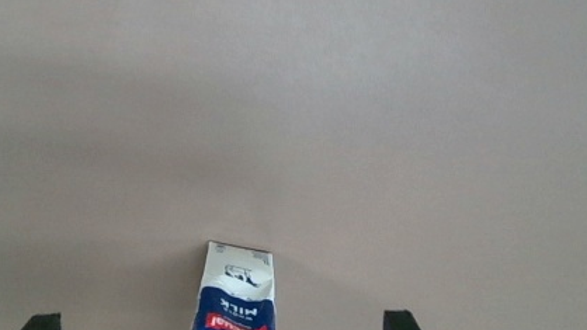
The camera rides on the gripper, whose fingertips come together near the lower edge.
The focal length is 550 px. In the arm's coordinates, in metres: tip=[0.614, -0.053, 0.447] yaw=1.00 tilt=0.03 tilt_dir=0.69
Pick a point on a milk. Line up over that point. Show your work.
Milk: at (232, 306)
Going straight down, the gripper lands at: (235, 126)
Offset right in the image ~ -0.004 m
Offset up in the image ~ -0.148 m
Image right, in the arm's axes = (cos(yaw), sin(yaw)) = (cos(1.00), sin(1.00)) = (0.540, 0.841)
Image up, in the arm's axes = (-sin(yaw), cos(yaw)) = (-0.841, 0.540)
Move = offset right * image right + offset up * image up = -0.004 * (0.540, 0.841) + (-0.148) * (-0.841, 0.540) = (0.122, -0.083) m
New position = tip + move = (0.614, -0.053) + (0.122, -0.083) = (0.736, -0.136) m
Length of the move = sqrt(0.122**2 + (-0.083)**2) = 0.148 m
Lined up before moving (within 0.02 m)? 0.148 >= 0.02, so no
